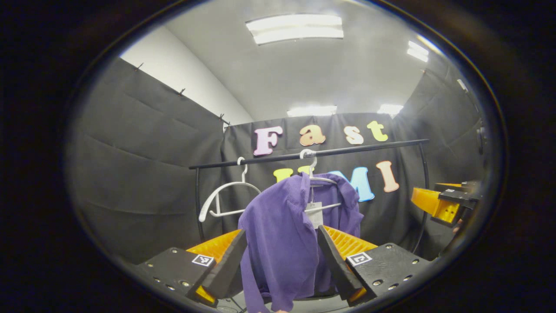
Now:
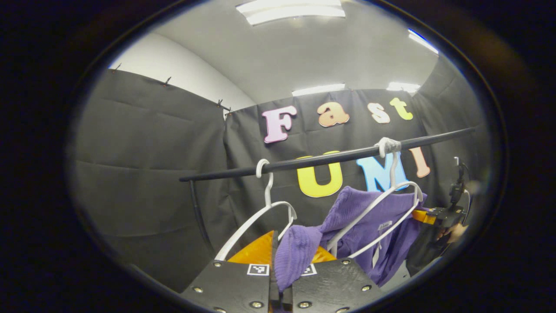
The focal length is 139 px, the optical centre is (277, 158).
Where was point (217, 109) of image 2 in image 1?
[219, 122]
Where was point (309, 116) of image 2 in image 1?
[292, 136]
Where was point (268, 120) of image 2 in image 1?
[258, 137]
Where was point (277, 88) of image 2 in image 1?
[274, 107]
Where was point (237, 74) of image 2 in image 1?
[240, 90]
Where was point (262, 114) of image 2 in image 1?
[254, 131]
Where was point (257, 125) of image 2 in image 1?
[249, 140]
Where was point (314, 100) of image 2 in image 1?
[299, 122]
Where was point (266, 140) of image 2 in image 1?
[255, 153]
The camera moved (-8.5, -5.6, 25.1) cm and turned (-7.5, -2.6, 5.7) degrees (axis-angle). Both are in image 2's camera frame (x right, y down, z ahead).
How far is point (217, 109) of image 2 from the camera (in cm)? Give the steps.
Match in image 1: (219, 122)
Lens distortion: too large to triangulate
Depth by eye: about 125.9 cm
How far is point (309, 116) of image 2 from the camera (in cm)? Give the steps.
Match in image 1: (292, 136)
Lens distortion: too large to triangulate
Depth by eye: about 108.0 cm
